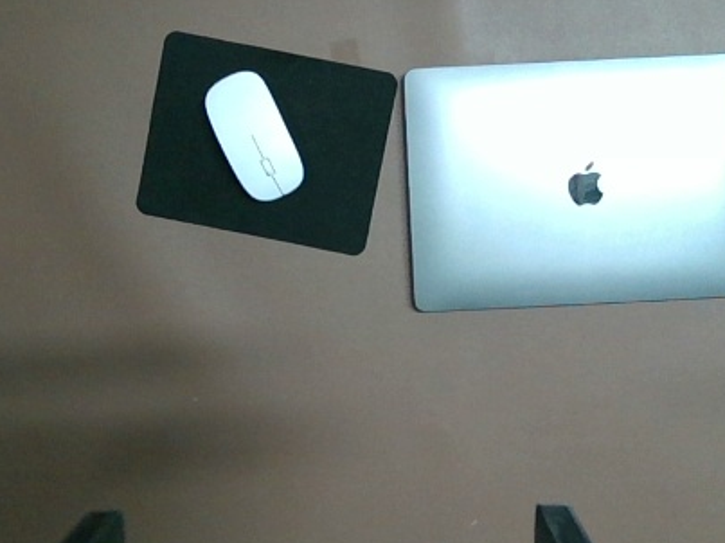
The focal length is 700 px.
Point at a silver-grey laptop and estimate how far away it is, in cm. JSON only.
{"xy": [581, 180], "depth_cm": 60.4}
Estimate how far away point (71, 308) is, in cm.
62.9
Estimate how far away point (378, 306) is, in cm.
62.5
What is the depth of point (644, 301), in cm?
62.0
